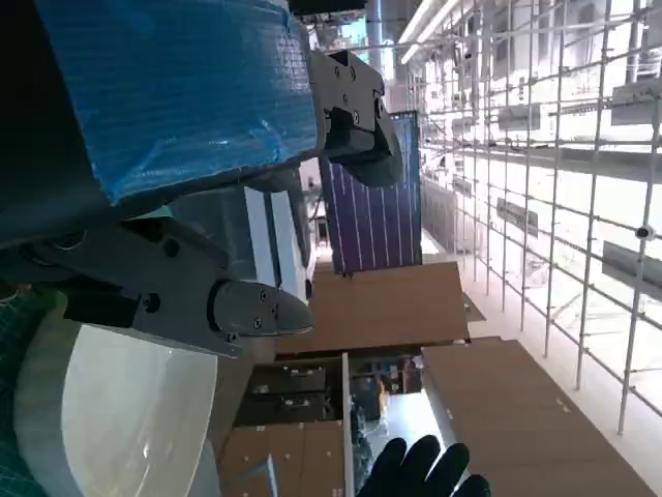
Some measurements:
Q1. distance camera point (651, 305)
Answer in meters.
A1. 1.78 m or so.

Q2. distance camera point (240, 432)
Answer in meters.
A2. 1.78 m or so.

Q3. distance camera point (568, 362)
Answer in meters.
A3. 2.18 m or so.

Q4. distance camera point (654, 280)
Answer in meters.
A4. 1.70 m or so.

Q5. distance camera point (413, 247)
Answer in meters.
A5. 1.48 m or so.

